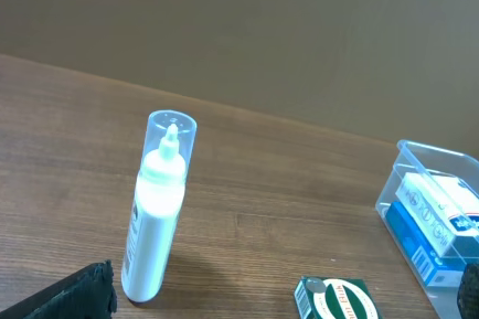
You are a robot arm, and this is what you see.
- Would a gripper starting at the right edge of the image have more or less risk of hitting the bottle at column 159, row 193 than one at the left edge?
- less
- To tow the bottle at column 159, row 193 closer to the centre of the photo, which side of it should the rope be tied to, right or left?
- right
